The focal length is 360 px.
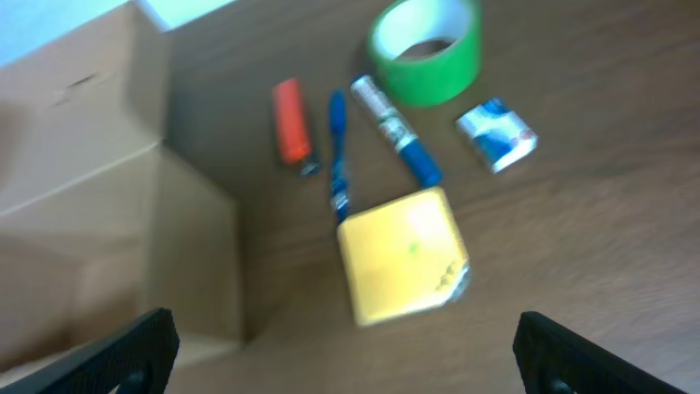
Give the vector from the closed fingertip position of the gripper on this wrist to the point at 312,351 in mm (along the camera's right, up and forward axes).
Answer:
(-25, -79, 163)

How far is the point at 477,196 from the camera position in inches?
10.61

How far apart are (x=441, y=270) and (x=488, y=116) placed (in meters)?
0.128

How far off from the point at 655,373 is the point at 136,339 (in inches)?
10.02

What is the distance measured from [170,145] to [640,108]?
0.450m

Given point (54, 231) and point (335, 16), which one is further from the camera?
point (335, 16)

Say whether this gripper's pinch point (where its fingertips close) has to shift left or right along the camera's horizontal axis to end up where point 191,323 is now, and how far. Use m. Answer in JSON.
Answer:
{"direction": "left", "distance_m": 0.100}

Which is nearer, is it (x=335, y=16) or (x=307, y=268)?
(x=307, y=268)

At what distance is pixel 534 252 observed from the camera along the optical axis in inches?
9.44

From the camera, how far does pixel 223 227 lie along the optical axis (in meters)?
0.306

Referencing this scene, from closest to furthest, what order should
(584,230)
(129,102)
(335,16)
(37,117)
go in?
(584,230) → (129,102) → (37,117) → (335,16)

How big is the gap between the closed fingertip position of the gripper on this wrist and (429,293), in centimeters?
15.5

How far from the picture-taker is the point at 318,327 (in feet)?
0.869

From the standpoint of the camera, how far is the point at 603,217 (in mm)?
236

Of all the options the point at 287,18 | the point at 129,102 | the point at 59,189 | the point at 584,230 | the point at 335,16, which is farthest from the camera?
the point at 287,18

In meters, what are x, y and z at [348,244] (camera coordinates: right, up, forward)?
(0.001, -0.037, 0.270)

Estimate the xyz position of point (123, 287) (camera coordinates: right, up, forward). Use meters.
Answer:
(-0.217, -0.089, 0.341)

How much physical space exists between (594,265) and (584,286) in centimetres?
1.5

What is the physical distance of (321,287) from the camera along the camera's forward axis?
0.912 feet

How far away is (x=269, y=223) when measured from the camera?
319 millimetres

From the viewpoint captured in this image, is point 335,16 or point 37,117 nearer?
point 37,117

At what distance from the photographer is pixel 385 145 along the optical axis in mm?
317

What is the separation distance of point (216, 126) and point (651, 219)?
39.7 cm

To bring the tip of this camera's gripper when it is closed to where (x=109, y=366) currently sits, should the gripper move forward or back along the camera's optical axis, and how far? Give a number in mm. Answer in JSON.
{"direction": "back", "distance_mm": 26}

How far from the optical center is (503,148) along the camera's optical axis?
263 millimetres

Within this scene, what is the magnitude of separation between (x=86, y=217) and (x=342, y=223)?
223 millimetres

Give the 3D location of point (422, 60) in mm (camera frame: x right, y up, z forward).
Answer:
(60, 106, 278)
